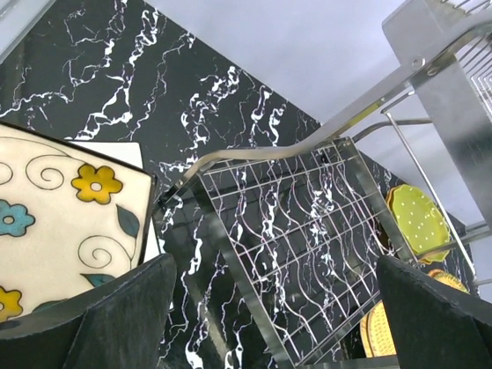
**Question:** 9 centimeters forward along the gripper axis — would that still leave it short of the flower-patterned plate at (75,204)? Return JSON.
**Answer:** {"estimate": true}

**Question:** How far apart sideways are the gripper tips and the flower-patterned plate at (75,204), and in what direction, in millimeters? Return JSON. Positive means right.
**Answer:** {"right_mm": -217}

